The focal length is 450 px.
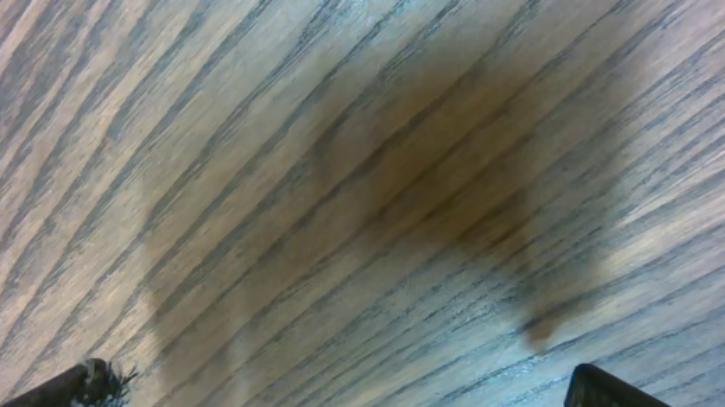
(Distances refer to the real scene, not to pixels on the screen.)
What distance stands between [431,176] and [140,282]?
8.2cm

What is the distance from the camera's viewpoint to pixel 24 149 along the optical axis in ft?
0.369

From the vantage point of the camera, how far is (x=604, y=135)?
3.78 inches

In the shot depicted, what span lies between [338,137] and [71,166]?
6.9 cm

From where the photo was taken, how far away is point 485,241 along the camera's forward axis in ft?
0.344

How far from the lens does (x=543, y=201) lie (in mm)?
101

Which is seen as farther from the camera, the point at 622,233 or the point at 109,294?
the point at 109,294

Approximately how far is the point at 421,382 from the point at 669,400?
0.060 metres

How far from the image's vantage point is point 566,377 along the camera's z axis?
112 millimetres

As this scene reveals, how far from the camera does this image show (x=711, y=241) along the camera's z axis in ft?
0.325

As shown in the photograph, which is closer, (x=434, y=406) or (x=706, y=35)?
(x=706, y=35)

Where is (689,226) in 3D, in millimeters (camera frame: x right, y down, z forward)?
(70, 5, 99)

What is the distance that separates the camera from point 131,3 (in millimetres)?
100

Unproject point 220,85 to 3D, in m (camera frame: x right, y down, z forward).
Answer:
(-0.032, -0.027, 0.103)

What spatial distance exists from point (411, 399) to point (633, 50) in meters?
0.095

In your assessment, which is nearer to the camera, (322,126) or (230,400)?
(322,126)

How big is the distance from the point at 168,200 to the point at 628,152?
4.16 inches

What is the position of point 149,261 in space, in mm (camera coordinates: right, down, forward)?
(-56, 15, 117)

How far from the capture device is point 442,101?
0.098 metres

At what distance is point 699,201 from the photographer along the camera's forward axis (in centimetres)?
9.7

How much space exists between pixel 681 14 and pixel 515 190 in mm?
45
